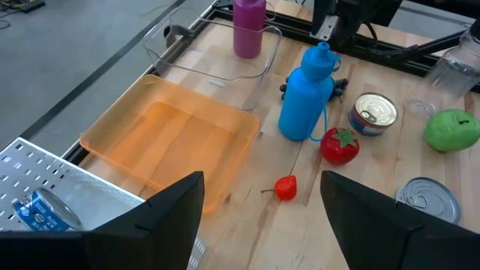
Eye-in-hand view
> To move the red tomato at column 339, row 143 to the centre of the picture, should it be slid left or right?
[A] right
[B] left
[B] left
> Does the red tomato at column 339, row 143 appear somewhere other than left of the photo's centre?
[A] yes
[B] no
[A] yes
